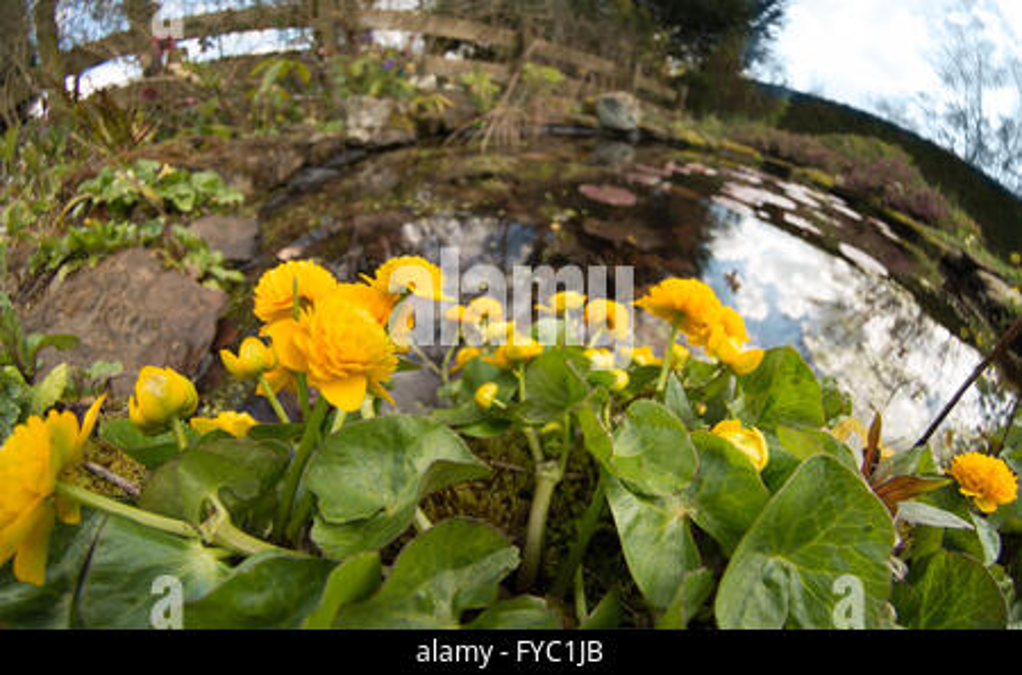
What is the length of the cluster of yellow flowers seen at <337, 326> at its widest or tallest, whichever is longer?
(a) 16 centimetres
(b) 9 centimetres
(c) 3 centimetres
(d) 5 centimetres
(b)
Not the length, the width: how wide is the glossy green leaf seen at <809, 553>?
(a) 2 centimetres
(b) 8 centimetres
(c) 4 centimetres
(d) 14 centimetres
(b)
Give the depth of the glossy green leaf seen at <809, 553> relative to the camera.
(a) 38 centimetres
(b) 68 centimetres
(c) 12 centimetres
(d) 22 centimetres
(d)
